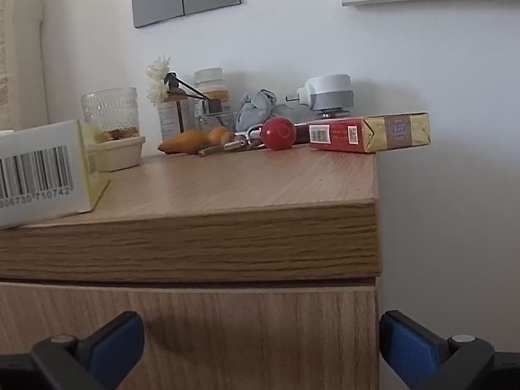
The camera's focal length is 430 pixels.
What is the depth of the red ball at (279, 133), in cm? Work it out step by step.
Physical size ≈ 3.0 cm
Edges: (260, 133), (295, 133)
Size in the image = 295 − 260 = 35 px
Distance = focal length × physical size ÷ size in the image = 430 × 3.0 ÷ 35 = 36.9 cm
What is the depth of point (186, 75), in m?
0.595
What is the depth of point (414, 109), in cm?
53.3
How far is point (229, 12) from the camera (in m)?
0.558
